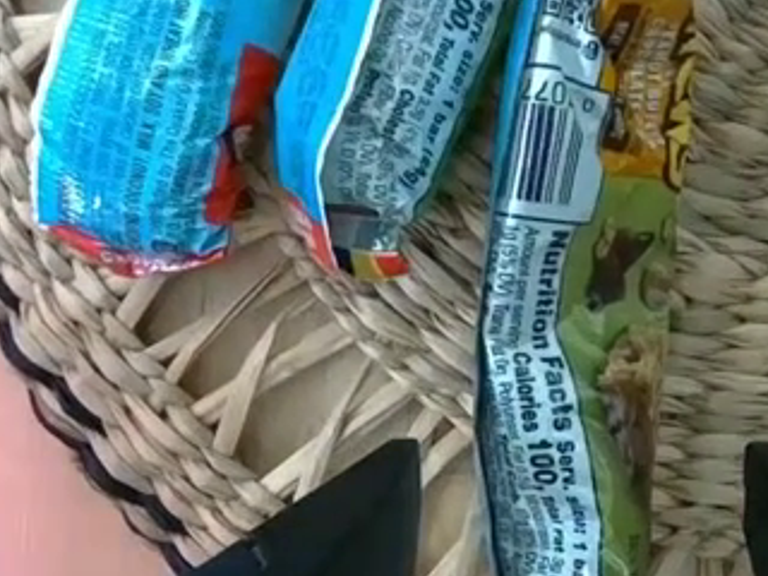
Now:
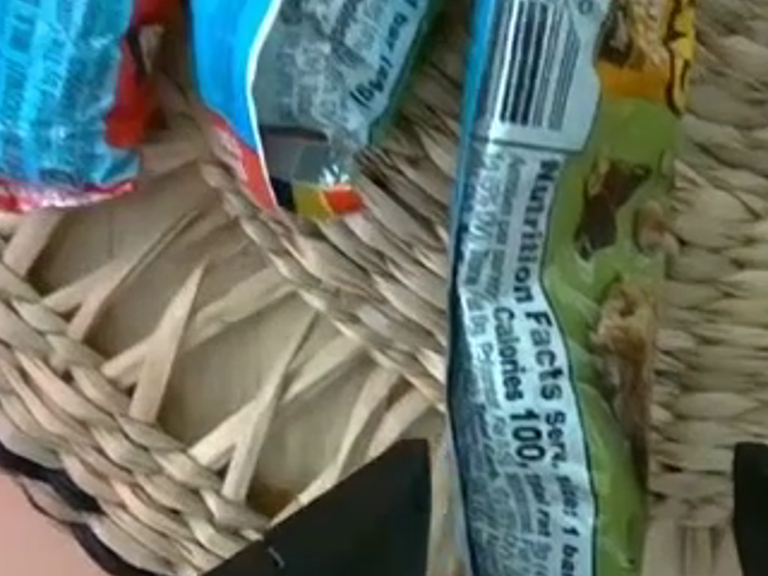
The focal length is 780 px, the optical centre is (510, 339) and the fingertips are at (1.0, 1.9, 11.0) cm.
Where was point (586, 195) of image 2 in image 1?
[595, 259]
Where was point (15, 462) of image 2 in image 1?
[117, 488]
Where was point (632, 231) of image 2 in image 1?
[639, 289]
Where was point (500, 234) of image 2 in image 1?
[519, 291]
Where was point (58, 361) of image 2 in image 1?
[157, 401]
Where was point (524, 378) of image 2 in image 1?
[539, 412]
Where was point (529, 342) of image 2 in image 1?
[543, 381]
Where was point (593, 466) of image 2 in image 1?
[598, 488]
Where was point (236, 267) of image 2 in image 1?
[305, 322]
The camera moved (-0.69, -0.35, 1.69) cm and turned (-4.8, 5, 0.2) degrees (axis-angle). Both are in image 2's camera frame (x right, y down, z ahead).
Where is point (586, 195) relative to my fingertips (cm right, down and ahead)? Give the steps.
Same point in image 1: (595, 259)
Lens distortion: small
Corrected for the turn = (595, 259) rotated by (4.8, -5, -0.2) degrees = (527, 193)
Disparity in x = 527 − 586 = -59 px
Pixels from centre = 527 − 510 = 17 px
Depth = (focal length × move right − pixels from centre × move ahead) ÷ disparity = (780 × (-0.69) − 17 × 1.69) ÷ (-59) = (-538.2 − 28.73) ÷ (-59) = -566.93 ÷ (-59) = 9.6 cm
Right of the camera = (x − centre x) × depth ÷ focal length = (586 − 510) × 9.6 ÷ 780 = 0.9 cm
Down from the camera = (y − centre y) × depth ÷ focal length = (195 − 339) × 9.6 ÷ 780 = -1.8 cm
From the fingertips = (right, down, depth) − fingertips = (0.9, -1.8, 9.6) − (1.0, 1.9, 11.0) = (-0.1, -3.7, -1.4) cm
Would closing now pinch that exact spot? no
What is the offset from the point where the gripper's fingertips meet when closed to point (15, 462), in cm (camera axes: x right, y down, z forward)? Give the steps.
Same point in image 1: (117, 488)
Lens distortion: small
Corrected for the turn = (117, 488) rotated by (4.8, -5, -0.2) degrees = (34, 428)
Disparity in y = 428 − 462 = -34 px
Pixels from centre = 428 − 339 = 89 px
Depth = (focal length × move down − pixels from centre × move ahead) ÷ disparity = (780 × (-0.35) − 89 × 1.69) ÷ (-34) = (-273 − 150.41) ÷ (-34) = -423.41 ÷ (-34) = 12.5 cm
Right of the camera = (x − centre x) × depth ÷ focal length = (15 − 510) × 12.5 ÷ 780 = -7.9 cm
Down from the camera = (y − centre y) × depth ÷ focal length = (462 − 339) × 12.5 ÷ 780 = 2.0 cm
From the fingertips = (right, down, depth) − fingertips = (-7.9, 2.0, 12.5) − (1.0, 1.9, 11.0) = (-8.9, 0.1, 1.5) cm
Would closing now pinch that exact spot? no
